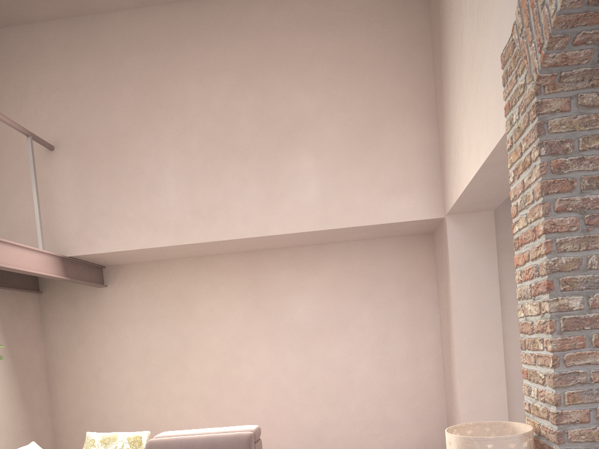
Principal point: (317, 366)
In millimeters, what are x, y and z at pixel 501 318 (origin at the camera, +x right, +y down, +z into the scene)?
(1539, -399, 4430)

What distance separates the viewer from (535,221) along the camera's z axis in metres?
2.23

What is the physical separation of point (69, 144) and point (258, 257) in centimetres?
190

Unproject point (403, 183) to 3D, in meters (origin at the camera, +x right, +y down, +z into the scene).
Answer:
(0.72, -1.53, 4.43)

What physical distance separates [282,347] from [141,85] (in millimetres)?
2612

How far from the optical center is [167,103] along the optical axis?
4547 millimetres

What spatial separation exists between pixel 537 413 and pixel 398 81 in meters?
3.27

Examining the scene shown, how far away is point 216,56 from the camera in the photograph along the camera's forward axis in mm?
4493

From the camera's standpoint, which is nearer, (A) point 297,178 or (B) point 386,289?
(A) point 297,178

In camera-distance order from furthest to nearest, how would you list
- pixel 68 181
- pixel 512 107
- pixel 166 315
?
pixel 166 315 > pixel 68 181 > pixel 512 107

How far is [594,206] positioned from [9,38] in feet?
16.6

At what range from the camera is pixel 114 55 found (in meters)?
4.56

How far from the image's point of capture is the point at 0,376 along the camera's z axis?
4.77 metres

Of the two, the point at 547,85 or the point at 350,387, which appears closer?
the point at 547,85

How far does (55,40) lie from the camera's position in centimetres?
460

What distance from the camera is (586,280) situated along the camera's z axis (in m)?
2.13

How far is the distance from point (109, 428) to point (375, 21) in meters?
4.50

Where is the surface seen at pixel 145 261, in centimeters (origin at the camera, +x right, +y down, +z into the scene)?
(-171, -104, 529)

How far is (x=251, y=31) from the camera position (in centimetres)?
446

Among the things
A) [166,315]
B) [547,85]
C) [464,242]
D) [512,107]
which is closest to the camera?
[547,85]

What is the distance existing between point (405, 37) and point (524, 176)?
277 cm

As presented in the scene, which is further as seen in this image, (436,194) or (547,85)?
(436,194)

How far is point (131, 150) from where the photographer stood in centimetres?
460
